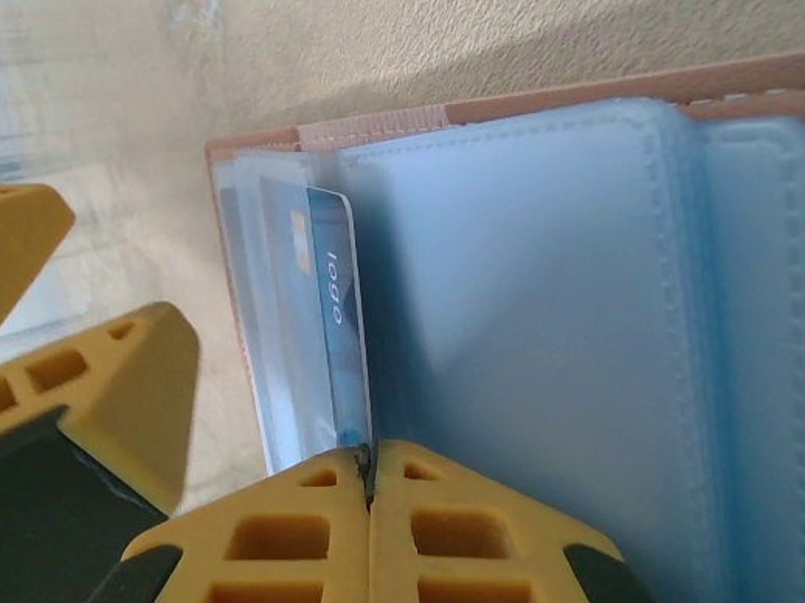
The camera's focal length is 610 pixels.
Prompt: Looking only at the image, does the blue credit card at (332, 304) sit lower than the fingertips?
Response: no

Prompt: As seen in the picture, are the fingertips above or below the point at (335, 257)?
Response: below

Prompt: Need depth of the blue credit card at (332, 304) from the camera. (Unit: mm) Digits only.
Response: 99

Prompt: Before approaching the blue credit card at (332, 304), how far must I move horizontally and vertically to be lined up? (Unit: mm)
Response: left by 7, up by 21

